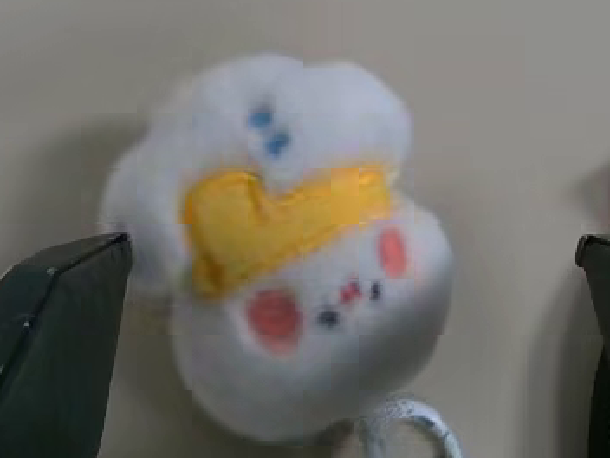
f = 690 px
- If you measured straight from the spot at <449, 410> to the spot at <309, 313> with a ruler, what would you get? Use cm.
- That's roughly 3.9 centimeters.
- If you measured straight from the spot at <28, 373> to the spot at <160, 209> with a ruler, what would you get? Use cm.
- That's roughly 4.6 centimeters.
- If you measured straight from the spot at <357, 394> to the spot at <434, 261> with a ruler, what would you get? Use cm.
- That's roughly 2.5 centimeters.
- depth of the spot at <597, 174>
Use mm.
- Roughly 153 millimeters.
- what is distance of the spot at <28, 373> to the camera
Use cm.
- Approximately 6.6 centimeters.
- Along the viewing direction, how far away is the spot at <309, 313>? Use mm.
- Roughly 106 millimeters.
